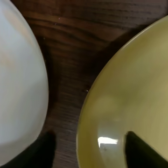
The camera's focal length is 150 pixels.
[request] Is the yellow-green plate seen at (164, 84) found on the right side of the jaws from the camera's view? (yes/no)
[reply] Yes.
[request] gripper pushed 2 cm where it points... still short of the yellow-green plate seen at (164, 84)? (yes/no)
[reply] Yes.
